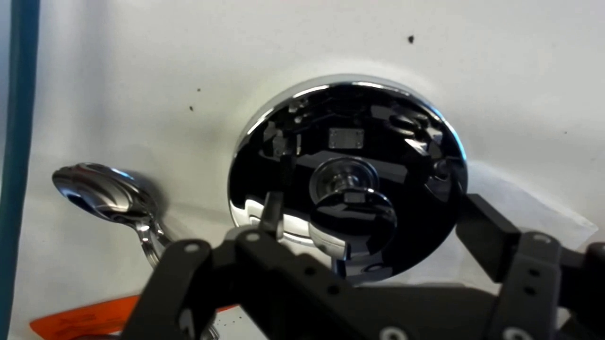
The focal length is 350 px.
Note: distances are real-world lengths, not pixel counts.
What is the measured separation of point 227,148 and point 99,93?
69 millimetres

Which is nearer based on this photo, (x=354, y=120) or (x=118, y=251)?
(x=354, y=120)

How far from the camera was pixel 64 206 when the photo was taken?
8.04 inches

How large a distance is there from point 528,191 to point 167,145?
209mm

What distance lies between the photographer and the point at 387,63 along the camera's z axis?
6.75 inches

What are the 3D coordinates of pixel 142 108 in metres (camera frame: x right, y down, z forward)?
(-0.085, -0.033, 0.179)

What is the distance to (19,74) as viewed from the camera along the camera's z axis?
142mm

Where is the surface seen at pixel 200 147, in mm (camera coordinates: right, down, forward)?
(-58, -13, 190)

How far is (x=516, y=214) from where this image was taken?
20.9 centimetres

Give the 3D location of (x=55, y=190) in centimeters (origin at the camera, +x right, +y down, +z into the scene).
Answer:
(-14.3, 1.1, 19.9)

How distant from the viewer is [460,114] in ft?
0.602

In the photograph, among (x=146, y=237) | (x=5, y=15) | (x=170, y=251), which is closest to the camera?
(x=170, y=251)

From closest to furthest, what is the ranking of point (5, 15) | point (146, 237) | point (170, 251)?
point (170, 251) < point (5, 15) < point (146, 237)

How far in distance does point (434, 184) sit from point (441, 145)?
22 mm

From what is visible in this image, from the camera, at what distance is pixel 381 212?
191 mm

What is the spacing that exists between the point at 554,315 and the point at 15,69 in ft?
0.650

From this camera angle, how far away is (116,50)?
0.167m

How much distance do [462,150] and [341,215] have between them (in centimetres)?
7.2

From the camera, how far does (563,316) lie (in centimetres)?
24.5

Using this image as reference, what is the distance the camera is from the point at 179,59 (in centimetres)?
16.9

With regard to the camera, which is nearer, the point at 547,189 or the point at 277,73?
the point at 277,73

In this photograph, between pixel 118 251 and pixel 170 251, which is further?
pixel 118 251

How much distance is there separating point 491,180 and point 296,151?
11.5cm
